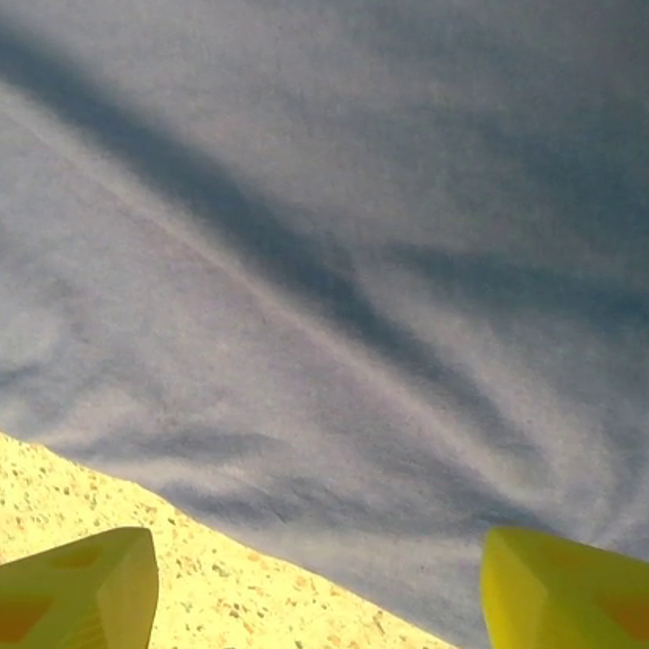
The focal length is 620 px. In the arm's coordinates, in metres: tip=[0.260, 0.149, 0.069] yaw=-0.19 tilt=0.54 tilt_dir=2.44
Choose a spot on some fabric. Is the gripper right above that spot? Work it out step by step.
Fabric: pixel (381, 252)
Spot straight below the gripper: (432, 429)
Gap right in the picture ~ -0.014 m
Gap up in the picture ~ 0.041 m
Picture right, in the arm's axes = (cos(yaw), sin(yaw)) = (cos(-0.19), sin(-0.19)) = (0.982, -0.189)
Picture up, in the arm's axes = (-sin(yaw), cos(yaw)) = (0.189, 0.982)
Move = gap right * picture right + gap up * picture up = -0.014 * (0.982, -0.189) + 0.041 * (0.189, 0.982) = (-0.006, 0.043) m
Target = tip + move = (0.260, 0.149) + (-0.006, 0.043) = (0.254, 0.192) m
Distance to move = sqrt((-0.006)**2 + 0.043**2) = 0.043 m
Lined up (within 0.02 m)? 0.043 >= 0.02, so no
